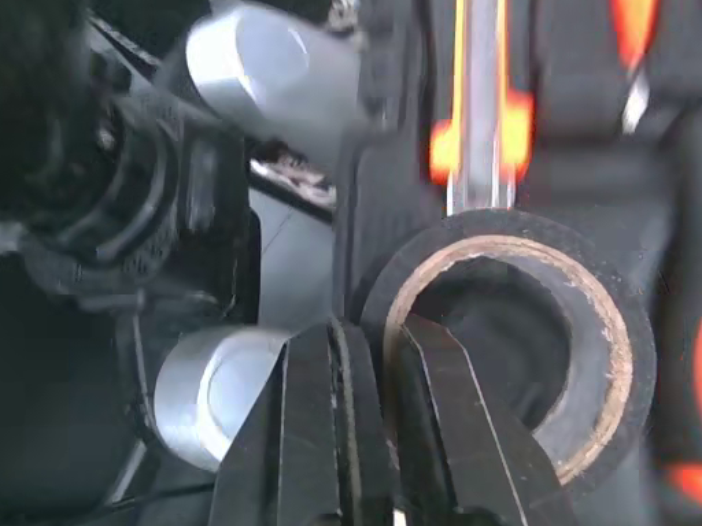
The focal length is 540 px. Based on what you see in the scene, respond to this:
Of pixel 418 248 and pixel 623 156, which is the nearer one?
pixel 418 248

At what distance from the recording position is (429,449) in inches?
2.56

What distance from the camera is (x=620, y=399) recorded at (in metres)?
0.100

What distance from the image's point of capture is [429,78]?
0.549 ft

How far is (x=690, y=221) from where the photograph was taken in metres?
0.129

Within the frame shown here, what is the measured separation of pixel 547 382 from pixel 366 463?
6.8cm

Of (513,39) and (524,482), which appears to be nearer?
(524,482)

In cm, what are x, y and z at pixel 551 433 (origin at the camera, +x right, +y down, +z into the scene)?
(3.9, 3.4, 10.6)

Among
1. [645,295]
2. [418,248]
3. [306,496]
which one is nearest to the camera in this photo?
[306,496]

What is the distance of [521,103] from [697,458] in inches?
3.88

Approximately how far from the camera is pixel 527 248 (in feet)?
0.331

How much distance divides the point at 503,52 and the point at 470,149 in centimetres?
3.1

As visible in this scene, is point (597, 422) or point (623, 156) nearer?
point (597, 422)

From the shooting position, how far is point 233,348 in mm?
302

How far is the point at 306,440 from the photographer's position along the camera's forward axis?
2.47 inches

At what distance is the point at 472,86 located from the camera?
15.9cm

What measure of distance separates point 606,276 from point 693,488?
5.5 centimetres

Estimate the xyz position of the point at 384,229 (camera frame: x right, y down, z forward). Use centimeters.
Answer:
(0.9, -1.0, 15.7)

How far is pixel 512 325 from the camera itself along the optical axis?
125mm

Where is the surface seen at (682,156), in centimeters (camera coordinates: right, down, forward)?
(8.3, -2.7, 13.7)

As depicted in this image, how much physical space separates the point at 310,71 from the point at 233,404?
24.4 cm

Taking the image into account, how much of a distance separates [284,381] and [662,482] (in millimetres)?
94

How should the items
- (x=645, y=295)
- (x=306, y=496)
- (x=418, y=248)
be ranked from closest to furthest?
1. (x=306, y=496)
2. (x=418, y=248)
3. (x=645, y=295)
